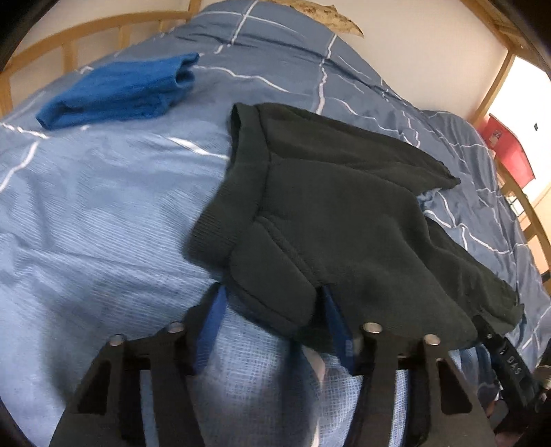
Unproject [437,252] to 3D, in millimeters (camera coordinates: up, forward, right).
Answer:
(-19, 164, 163)

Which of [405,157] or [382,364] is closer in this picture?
[382,364]

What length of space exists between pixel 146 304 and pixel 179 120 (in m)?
0.22

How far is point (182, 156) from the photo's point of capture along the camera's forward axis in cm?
17.5

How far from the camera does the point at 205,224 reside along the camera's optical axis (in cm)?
11.7

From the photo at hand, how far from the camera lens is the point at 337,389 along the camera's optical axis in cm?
9.0

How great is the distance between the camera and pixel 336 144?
23.5 cm

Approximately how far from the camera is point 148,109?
207 millimetres

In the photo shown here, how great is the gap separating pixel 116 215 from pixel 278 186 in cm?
11.7

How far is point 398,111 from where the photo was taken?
513 millimetres

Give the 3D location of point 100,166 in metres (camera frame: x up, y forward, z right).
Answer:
(0.059, 0.133, -0.152)

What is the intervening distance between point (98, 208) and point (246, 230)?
0.360 feet

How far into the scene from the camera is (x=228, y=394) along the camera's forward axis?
7.7 cm

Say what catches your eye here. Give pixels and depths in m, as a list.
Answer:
- folded blue garment (120, 89): 0.163 m
- blue checked duvet (103, 213): 0.111 m

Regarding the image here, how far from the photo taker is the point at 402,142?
1.180 feet

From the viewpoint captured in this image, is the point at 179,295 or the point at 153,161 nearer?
the point at 179,295

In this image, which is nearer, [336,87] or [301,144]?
[301,144]

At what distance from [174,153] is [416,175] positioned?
310 millimetres
